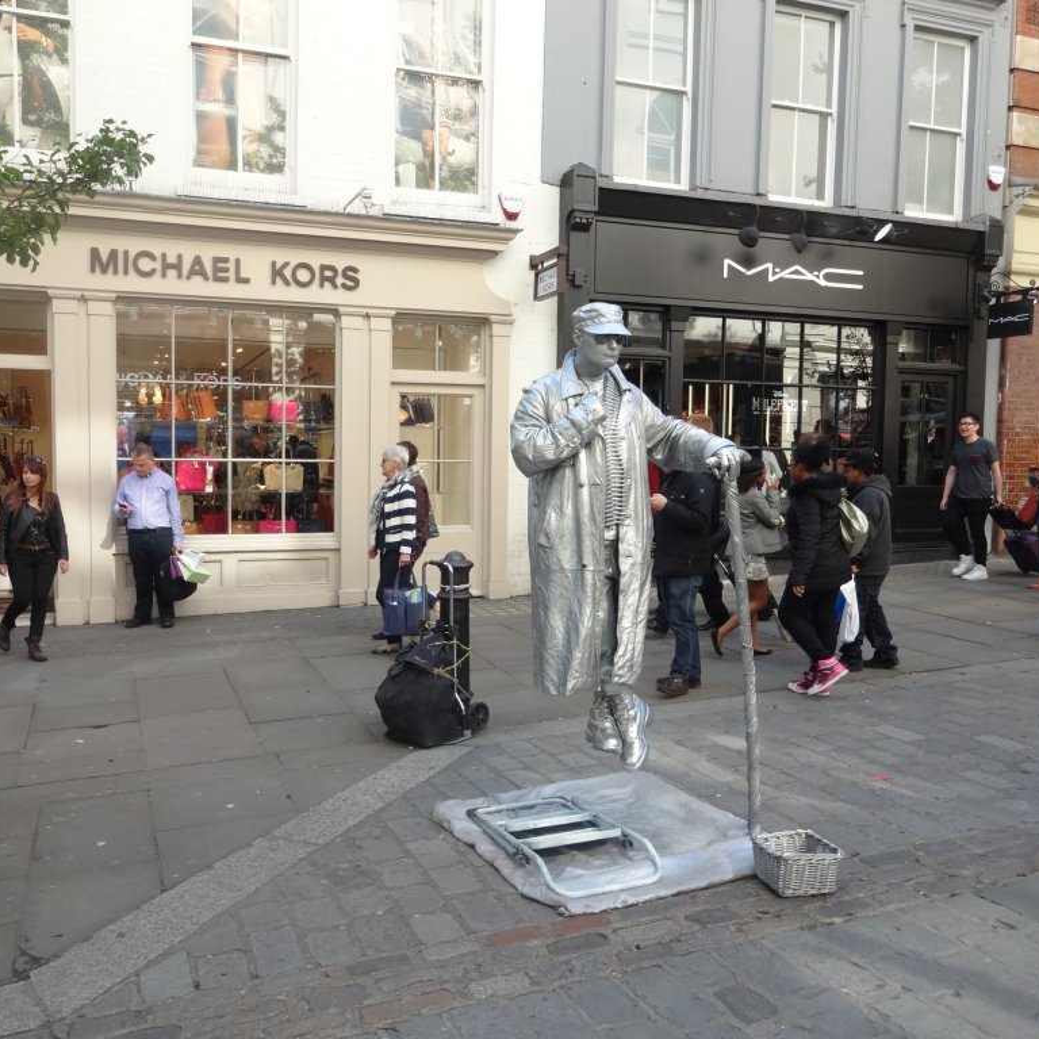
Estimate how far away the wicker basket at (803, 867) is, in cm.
416.4
